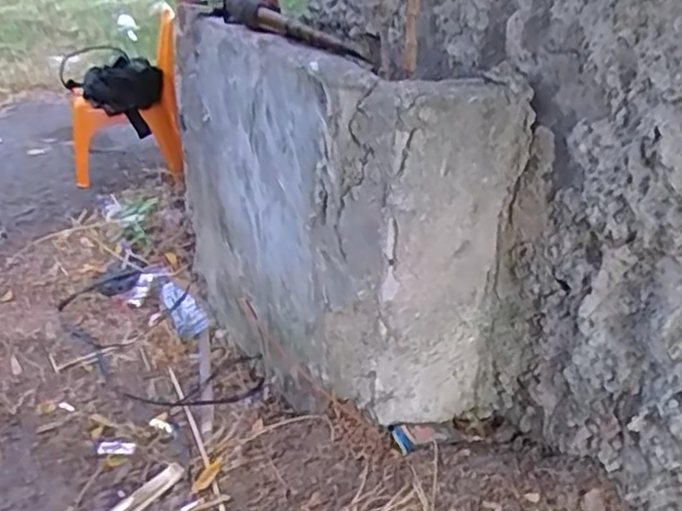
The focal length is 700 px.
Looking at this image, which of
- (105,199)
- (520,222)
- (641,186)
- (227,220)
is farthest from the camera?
(105,199)

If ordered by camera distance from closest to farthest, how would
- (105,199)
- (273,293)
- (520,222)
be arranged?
(520,222), (273,293), (105,199)

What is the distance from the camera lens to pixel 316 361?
110.4 centimetres

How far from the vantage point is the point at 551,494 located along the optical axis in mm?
953

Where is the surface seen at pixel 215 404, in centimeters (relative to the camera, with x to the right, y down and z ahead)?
(-21.6, 25.9, 122.0)

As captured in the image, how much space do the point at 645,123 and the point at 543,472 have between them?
50.8 cm

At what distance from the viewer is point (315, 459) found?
3.458ft

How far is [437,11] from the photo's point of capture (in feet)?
3.61

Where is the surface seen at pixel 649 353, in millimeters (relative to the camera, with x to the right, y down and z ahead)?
(400, 128, 882)

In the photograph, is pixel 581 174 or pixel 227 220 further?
pixel 227 220

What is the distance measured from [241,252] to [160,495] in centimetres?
44.8

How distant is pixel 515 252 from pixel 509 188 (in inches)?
3.85

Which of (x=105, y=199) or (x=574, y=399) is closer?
(x=574, y=399)

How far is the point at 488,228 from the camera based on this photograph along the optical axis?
1.02m

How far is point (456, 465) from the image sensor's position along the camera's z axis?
1.01 metres

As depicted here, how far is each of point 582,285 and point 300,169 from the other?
1.398ft

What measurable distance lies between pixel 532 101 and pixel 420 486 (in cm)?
56.4

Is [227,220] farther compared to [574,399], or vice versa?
[227,220]

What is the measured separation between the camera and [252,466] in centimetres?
108.5

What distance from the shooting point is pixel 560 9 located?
2.988ft

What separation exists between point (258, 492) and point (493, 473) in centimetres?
34.8

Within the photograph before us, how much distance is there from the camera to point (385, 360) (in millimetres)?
1025

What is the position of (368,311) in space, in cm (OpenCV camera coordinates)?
(4.0, 8.1, 99.2)
